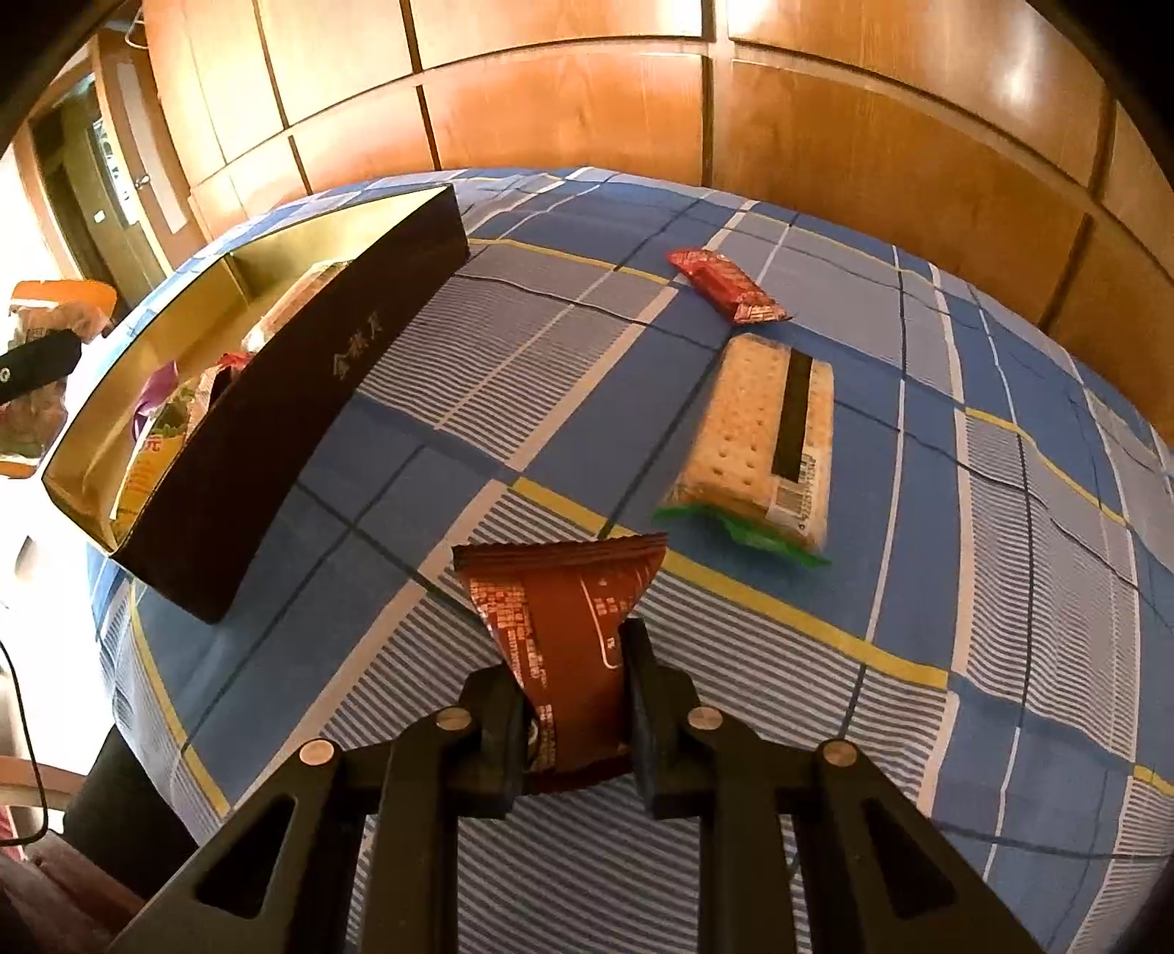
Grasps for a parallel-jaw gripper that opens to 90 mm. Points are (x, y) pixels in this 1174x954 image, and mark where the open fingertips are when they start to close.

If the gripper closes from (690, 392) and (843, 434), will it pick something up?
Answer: Yes

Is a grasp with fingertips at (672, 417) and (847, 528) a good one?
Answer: Yes

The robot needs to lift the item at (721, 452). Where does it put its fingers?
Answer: [[677, 409], [849, 471]]

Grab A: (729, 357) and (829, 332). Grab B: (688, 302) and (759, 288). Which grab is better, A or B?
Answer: B

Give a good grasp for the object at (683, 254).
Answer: [[666, 300], [765, 283]]

